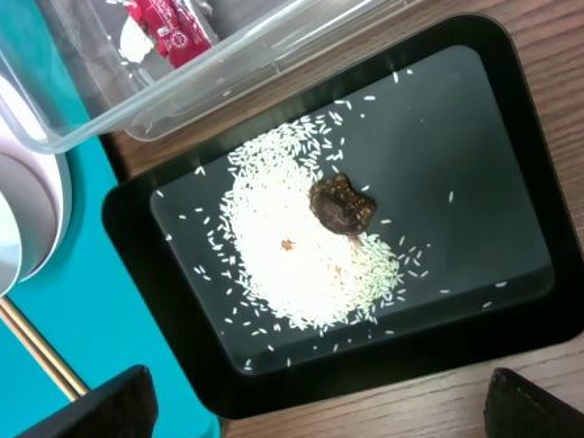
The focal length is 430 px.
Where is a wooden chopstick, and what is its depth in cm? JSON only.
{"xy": [32, 349], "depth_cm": 38.7}
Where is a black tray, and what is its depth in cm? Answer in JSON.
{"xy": [445, 137], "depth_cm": 25.8}
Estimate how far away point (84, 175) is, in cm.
32.6
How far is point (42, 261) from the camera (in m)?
0.34
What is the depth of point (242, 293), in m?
0.32
